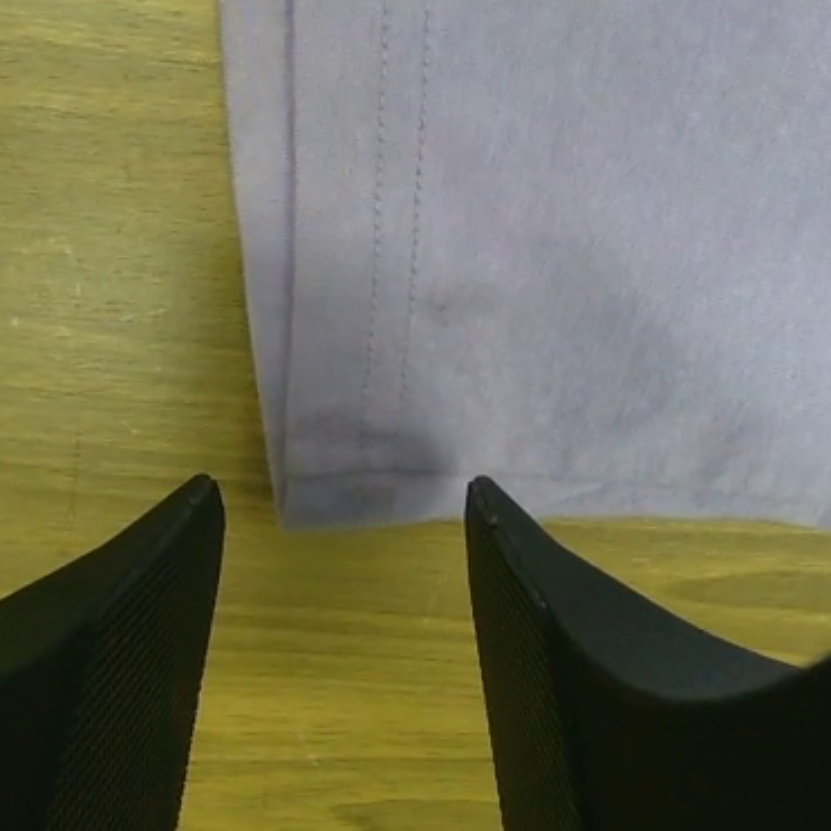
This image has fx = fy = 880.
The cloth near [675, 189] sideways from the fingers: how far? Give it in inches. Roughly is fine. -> 2 right
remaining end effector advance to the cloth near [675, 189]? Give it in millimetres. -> 37
